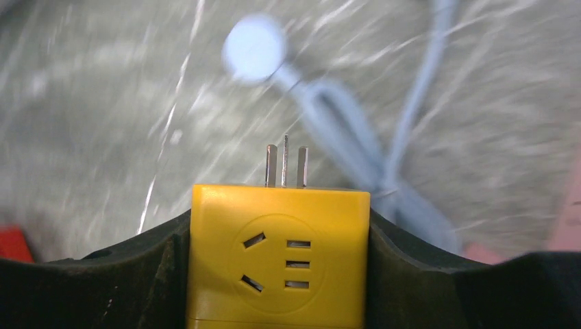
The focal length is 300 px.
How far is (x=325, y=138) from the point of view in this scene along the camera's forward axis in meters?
0.227

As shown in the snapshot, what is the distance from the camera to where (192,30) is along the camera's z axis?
0.744 ft

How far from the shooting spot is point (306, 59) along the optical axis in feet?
0.734

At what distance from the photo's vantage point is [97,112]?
0.235 metres

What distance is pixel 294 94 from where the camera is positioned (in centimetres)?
22.6

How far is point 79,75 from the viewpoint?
23.4 cm

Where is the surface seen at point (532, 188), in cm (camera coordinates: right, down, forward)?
(17.8, 1.9, 22.1)

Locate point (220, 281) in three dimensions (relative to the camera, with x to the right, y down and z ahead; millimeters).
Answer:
(-24, 37, 93)

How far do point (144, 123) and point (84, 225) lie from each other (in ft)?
0.325

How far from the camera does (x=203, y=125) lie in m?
0.231

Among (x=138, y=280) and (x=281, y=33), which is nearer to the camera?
(x=138, y=280)

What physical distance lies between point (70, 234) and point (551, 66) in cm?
39.5

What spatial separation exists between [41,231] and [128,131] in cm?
11.4

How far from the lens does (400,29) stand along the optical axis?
21.9 cm

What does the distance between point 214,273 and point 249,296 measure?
1.3cm

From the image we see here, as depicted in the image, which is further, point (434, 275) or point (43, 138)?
point (43, 138)

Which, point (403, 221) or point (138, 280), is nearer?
point (138, 280)

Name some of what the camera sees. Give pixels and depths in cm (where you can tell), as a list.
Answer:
- pale blue cable (356, 137)
- table (82, 103): 23.5 cm
- yellow plug cube (281, 212): 9.5 cm
